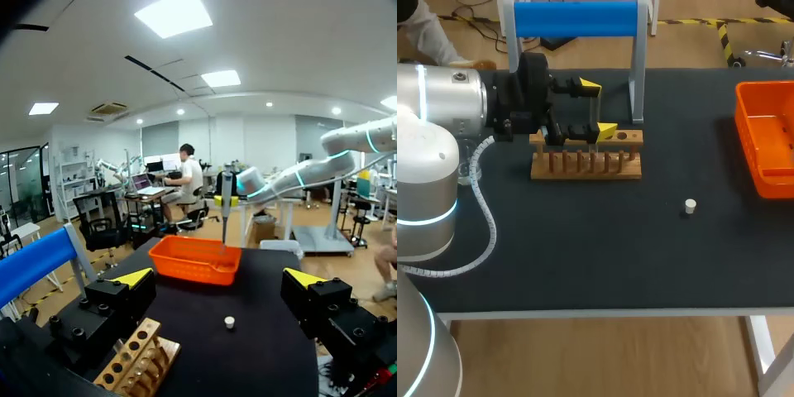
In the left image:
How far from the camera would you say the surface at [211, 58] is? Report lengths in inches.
Looks like 75.0 inches.
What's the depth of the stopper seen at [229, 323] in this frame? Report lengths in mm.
Around 326 millimetres.
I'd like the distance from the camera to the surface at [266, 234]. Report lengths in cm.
219.4 centimetres or so.
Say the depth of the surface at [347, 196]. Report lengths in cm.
Roughly 175.8 centimetres.
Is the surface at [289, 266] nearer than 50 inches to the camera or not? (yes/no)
Yes.
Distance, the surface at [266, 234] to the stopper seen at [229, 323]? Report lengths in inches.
It's about 80.9 inches.
